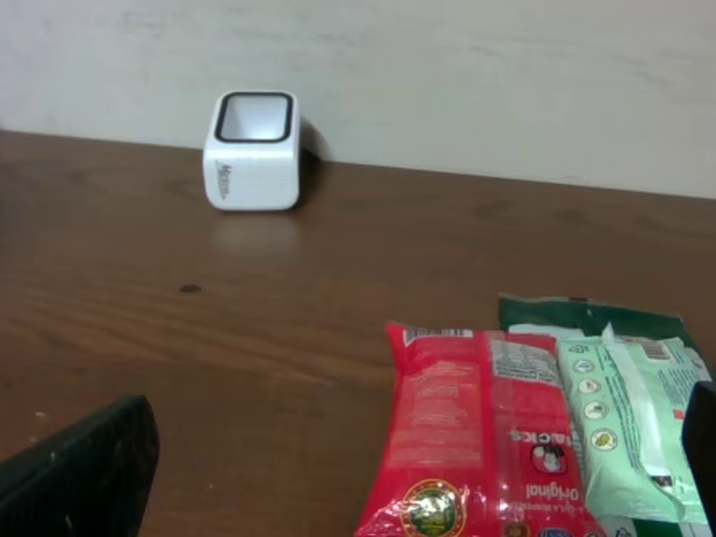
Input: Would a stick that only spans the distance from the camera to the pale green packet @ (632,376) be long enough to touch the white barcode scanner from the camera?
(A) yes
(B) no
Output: B
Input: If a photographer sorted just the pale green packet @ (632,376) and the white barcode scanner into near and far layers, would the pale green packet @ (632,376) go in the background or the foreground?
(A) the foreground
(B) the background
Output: A
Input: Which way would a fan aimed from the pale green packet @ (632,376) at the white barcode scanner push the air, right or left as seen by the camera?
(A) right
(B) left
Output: B
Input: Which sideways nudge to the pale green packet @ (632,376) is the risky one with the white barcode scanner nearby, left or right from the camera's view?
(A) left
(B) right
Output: A
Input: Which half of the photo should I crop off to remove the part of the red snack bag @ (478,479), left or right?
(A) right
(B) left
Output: A
